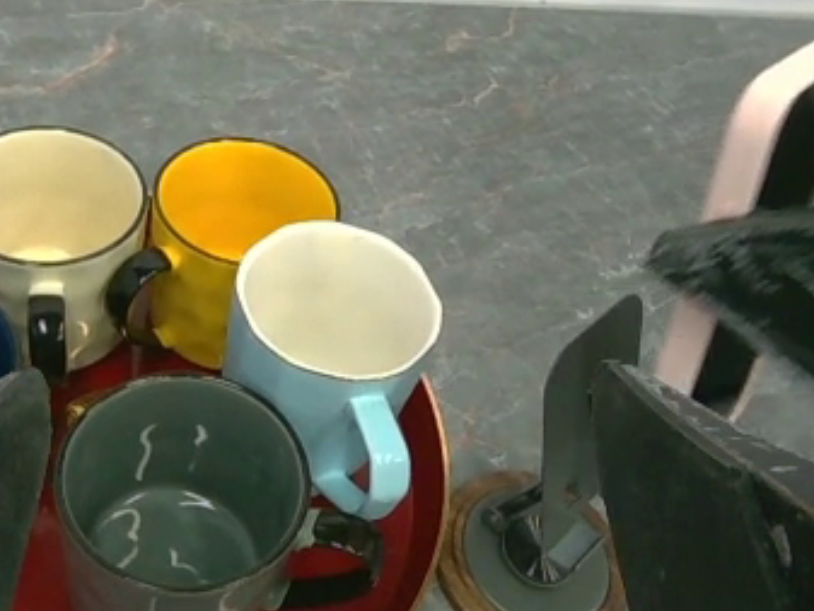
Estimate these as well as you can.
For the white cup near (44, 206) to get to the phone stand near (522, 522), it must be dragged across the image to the right.
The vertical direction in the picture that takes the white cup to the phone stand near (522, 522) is down.
